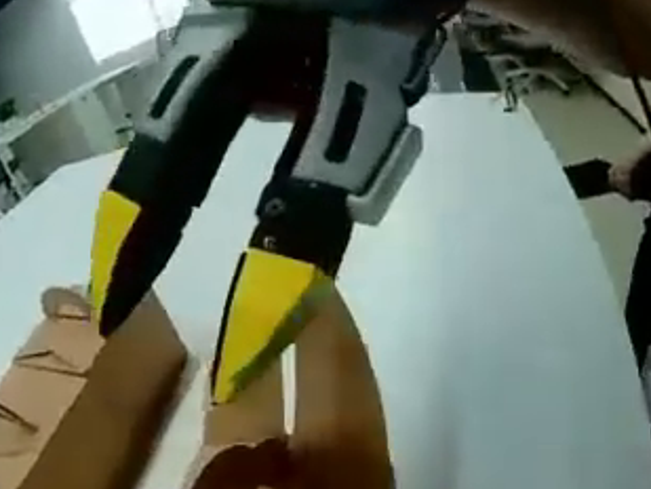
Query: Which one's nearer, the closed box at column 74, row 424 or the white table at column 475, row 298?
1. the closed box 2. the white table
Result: 1.
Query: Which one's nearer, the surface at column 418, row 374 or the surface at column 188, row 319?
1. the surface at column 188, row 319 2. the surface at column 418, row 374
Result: 2.
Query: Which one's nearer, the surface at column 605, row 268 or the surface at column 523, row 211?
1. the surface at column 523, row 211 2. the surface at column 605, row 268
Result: 2.
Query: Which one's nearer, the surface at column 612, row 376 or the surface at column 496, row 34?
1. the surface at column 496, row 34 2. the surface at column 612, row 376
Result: 2.
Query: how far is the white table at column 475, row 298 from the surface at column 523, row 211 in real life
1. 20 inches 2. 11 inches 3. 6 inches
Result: 3.
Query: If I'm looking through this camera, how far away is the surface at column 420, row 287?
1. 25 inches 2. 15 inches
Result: 2.
